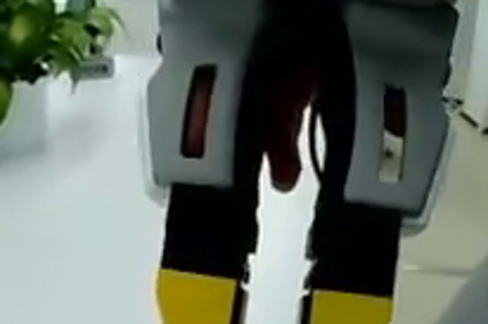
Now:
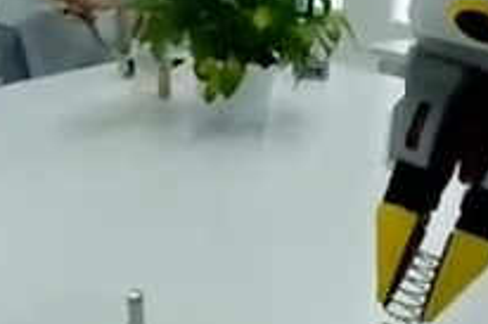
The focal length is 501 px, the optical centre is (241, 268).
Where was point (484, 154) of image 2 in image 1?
moved
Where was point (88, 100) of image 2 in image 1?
out of view
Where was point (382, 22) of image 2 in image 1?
hidden
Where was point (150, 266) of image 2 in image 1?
out of view
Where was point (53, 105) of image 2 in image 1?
out of view
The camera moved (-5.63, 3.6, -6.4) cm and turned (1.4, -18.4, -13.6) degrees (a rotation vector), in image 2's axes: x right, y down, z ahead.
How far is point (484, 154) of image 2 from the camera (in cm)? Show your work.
Match in image 1: it moved, so can't triangulate
Depth by eye ~ 21.2 cm
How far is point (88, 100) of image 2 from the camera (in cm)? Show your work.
Match in image 1: out of view, so can't triangulate
Depth by eye ~ 101.7 cm
